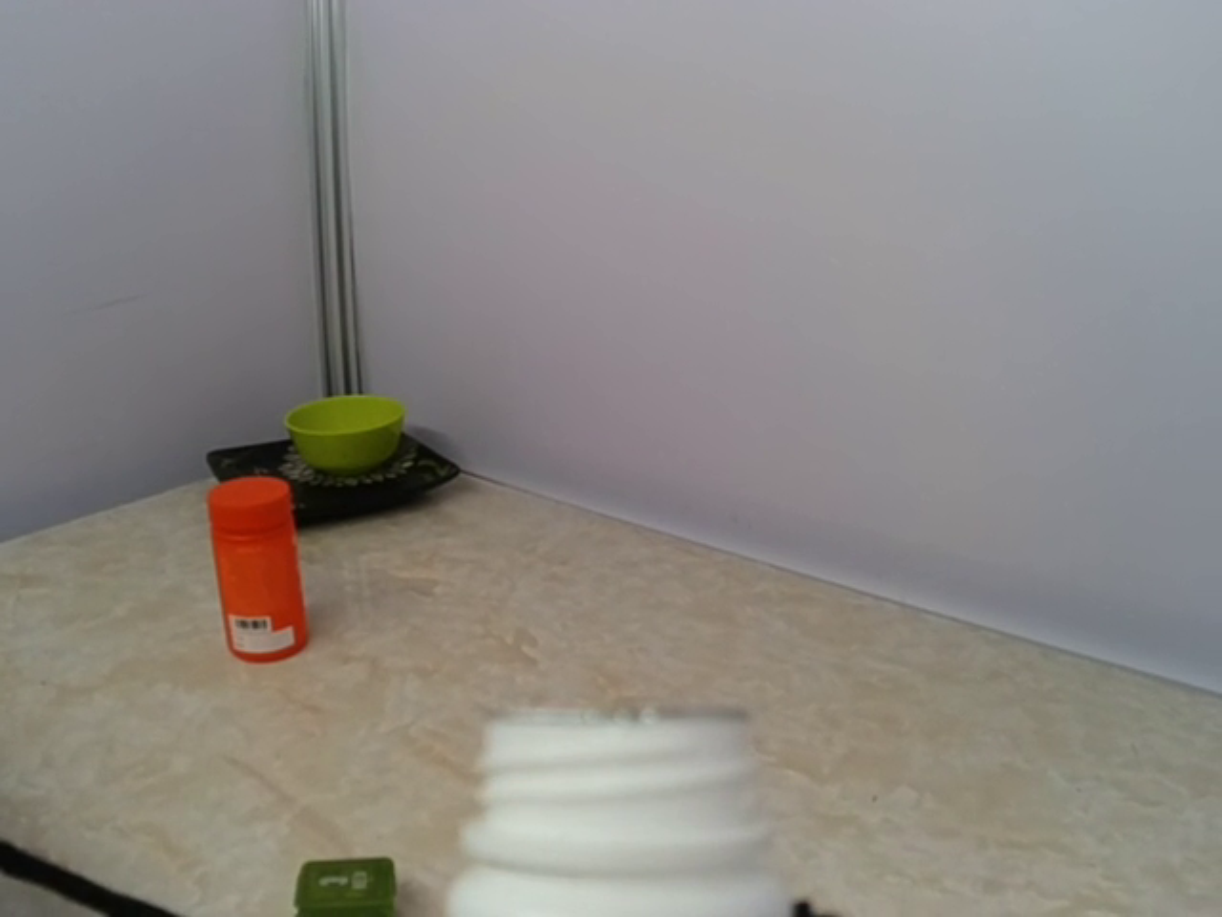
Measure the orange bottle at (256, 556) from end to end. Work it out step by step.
True size ≈ 11.5 cm
Edge pixels: (246, 477), (270, 659)
Size in the image = sqrt((270 - 246)^2 + (659 - 477)^2) = 184 px
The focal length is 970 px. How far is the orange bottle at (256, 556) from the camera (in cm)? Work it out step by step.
Depth = focal length * true size / size in the image = 970 * 11.5 / 184 = 60.6 cm
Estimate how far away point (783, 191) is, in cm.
69.6
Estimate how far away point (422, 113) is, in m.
0.905
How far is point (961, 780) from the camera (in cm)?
48.2
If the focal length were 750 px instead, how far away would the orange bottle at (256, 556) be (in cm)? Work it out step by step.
Depth = focal length * true size / size in the image = 750 * 11.5 / 184 = 46.9 cm
